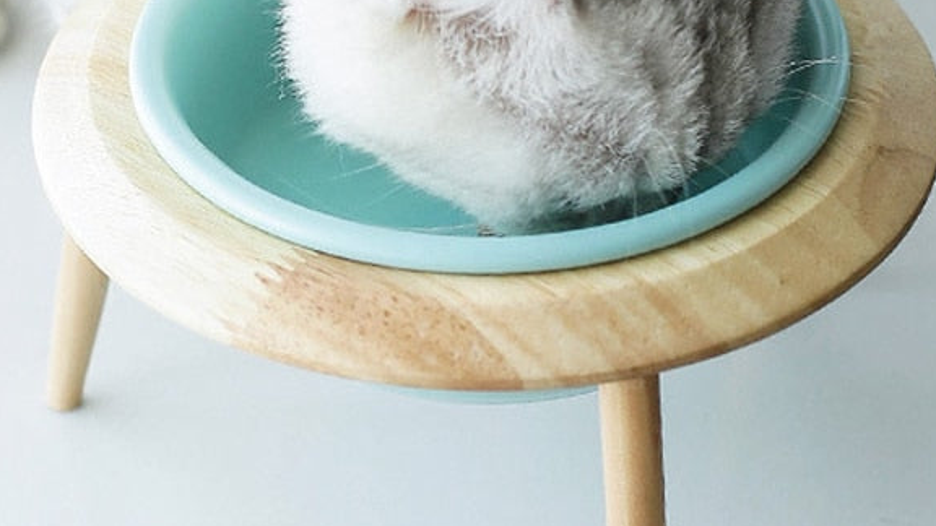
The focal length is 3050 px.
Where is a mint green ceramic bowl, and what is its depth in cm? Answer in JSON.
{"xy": [364, 200], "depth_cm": 72.7}
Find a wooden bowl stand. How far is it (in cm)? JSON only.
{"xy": [489, 312], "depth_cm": 60.5}
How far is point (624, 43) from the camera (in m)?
0.61
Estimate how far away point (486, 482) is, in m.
0.74
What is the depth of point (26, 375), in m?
0.78
